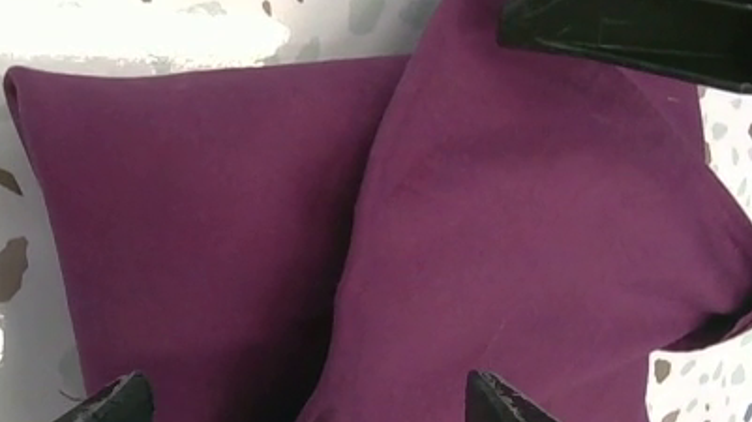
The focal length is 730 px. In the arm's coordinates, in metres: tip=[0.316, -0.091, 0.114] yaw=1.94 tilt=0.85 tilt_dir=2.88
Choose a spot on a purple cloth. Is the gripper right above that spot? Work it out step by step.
Purple cloth: at (539, 231)
Where the gripper would land: (180, 311)
Gap right in the image ≈ 0.140 m
Gap up in the image ≈ 0.012 m
Image right, in the arm's axes = (cos(yaw), sin(yaw)) = (cos(1.94), sin(1.94)) = (-0.361, 0.933)
Image up, in the arm's axes = (-sin(yaw), cos(yaw)) = (-0.933, -0.361)
Move = gap right × image right + gap up × image up = 0.140 × (-0.361, 0.933) + 0.012 × (-0.933, -0.361) = (-0.062, 0.126) m
Goal = tip + move = (0.316, -0.091) + (-0.062, 0.126) = (0.254, 0.035) m
Distance to move = √((-0.062)² + 0.126²) = 0.140 m
Lined up (within 0.02 m)? 0.140 ≥ 0.02, so no
